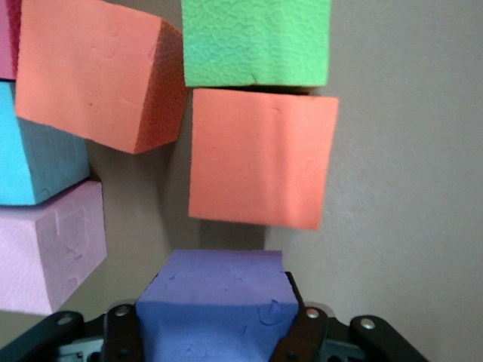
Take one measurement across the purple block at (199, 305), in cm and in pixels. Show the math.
True size ≈ 6.2 cm
Edges: (136, 305), (297, 305)
Size in the image = 297 − 136 = 161 px
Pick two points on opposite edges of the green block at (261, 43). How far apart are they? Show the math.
True size ≈ 5.8 cm
Edges: (183, 43), (328, 43)
Size in the image = 328 − 183 = 145 px
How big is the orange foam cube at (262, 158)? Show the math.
True size ≈ 5.9 cm
Edges: (192, 153), (327, 164)
Size in the image = √((327 − 192)² + (164 − 153)²) = 135 px
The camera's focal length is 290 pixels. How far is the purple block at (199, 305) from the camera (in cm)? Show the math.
Distance = focal length × true size / size in the image = 290 × 6.2 / 161 = 11.2 cm
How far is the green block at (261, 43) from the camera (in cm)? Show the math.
Distance = focal length × true size / size in the image = 290 × 5.8 / 145 = 11.6 cm
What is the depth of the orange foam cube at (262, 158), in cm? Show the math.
Distance = focal length × true size / size in the image = 290 × 5.9 / 135 = 12.7 cm
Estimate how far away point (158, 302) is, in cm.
11.1
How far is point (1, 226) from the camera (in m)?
0.15
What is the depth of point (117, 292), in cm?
22.8
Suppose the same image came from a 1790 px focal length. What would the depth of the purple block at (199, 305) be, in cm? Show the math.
Distance = focal length × true size / size in the image = 1790 × 6.2 / 161 = 68.9 cm
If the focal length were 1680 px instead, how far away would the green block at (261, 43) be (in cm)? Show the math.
Distance = focal length × true size / size in the image = 1680 × 5.8 / 145 = 67.2 cm
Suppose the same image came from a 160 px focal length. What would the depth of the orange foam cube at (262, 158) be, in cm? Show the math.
Distance = focal length × true size / size in the image = 160 × 5.9 / 135 = 7.0 cm
